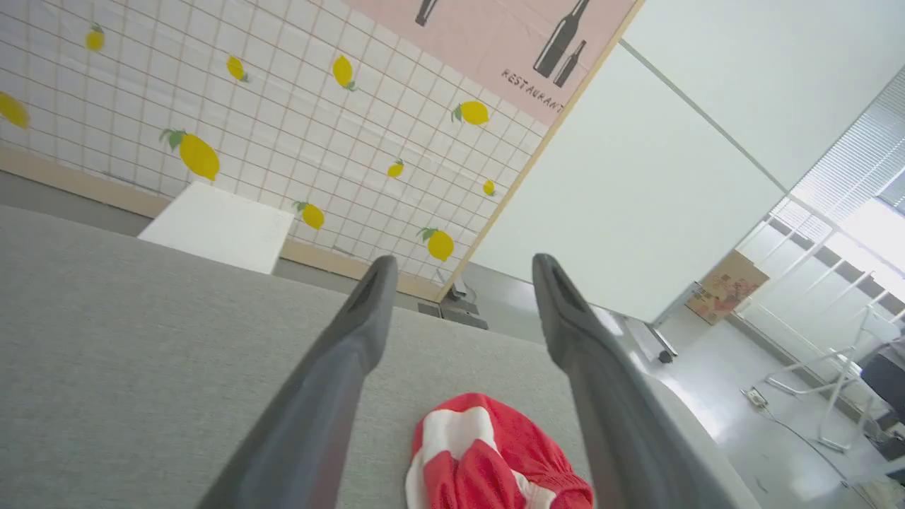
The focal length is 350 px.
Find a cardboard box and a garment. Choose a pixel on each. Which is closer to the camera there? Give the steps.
Cardboard box: pixel (733, 280), depth ≈ 232.3 cm
Garment: pixel (488, 464), depth ≈ 25.3 cm
Comparison: 25.3 < 232.3
Closer to the camera: garment
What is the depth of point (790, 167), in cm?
126.0
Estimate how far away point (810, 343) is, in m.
2.444
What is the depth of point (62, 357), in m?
0.222
